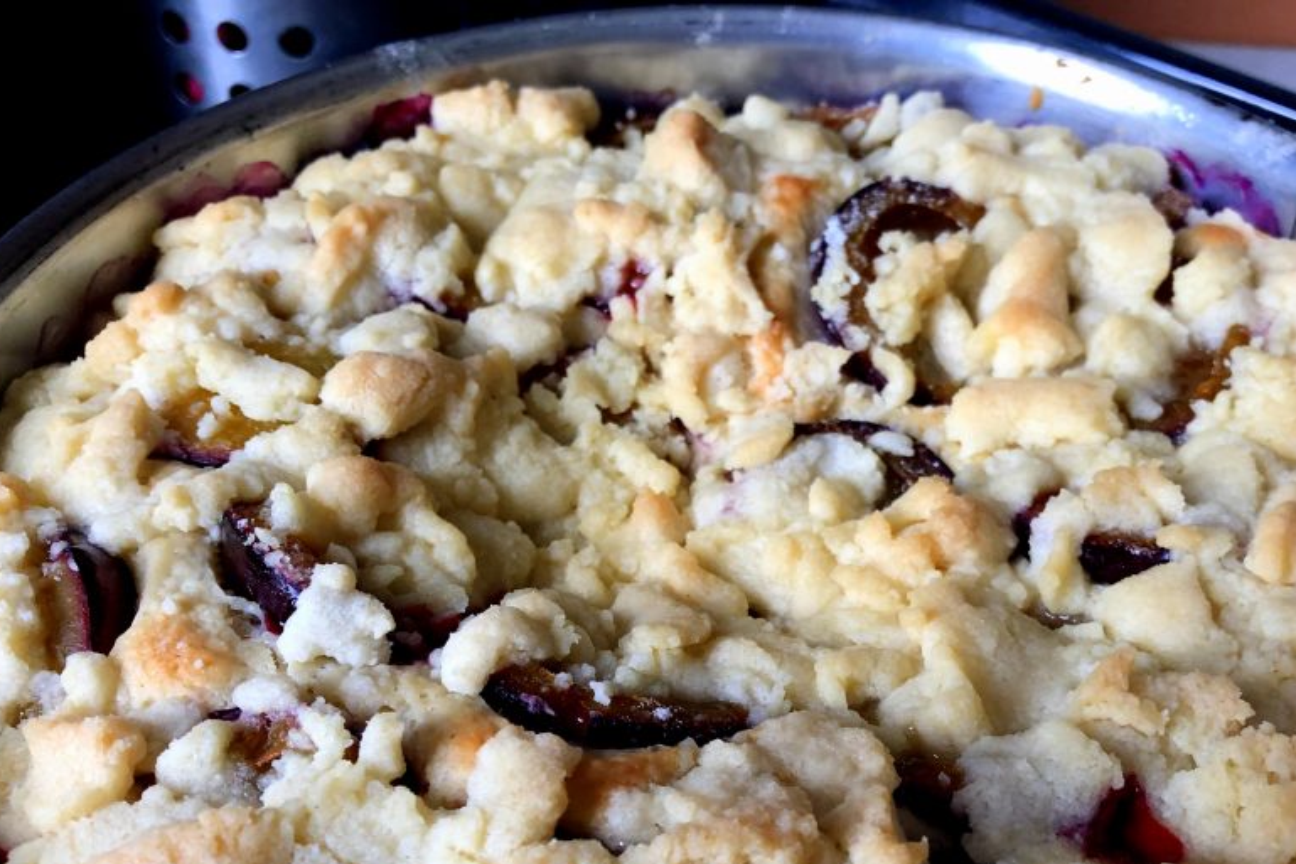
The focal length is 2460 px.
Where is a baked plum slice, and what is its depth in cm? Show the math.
Location: (604, 713)
Edge pixels: (484, 693), (742, 730)
Span in pixels = sqrt((742 - 484)^2 + (730 - 693)^2) = 261 px
True span ≈ 4.1 cm
Distance = focal length * true span / span in pixels = 2460 * 4.1 / 261 = 38.6 cm
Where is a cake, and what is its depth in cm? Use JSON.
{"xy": [723, 650], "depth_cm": 39.6}
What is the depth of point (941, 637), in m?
0.391
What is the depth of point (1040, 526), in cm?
41.9
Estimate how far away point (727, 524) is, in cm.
42.4
